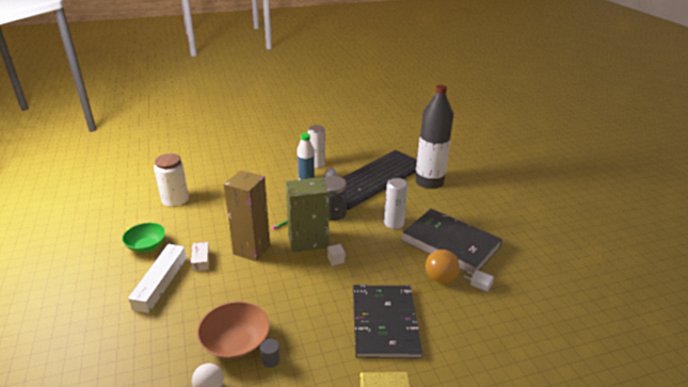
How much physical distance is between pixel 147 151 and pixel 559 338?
1.363 metres

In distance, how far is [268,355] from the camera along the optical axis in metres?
0.997

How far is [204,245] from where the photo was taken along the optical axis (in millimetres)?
1284

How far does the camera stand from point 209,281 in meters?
1.217

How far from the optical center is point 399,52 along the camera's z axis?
2.627 m

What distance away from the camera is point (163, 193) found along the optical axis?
144.3 cm

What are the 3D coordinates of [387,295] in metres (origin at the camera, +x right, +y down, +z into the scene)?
(0.099, 0.232, 1.171)

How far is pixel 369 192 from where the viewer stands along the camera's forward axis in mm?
1522

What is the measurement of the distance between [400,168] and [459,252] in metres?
0.428

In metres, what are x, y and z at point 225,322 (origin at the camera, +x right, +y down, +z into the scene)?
(-0.253, 0.276, 1.098)

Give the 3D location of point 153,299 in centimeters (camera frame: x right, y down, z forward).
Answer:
(-42.5, 23.5, 114.0)

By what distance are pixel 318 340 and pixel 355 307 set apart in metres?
0.115

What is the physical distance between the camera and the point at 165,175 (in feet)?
4.611

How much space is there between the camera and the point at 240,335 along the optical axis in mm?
1080

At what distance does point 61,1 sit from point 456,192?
4.484ft

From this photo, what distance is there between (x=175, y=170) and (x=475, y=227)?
82.5 centimetres

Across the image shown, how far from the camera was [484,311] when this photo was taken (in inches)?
45.44
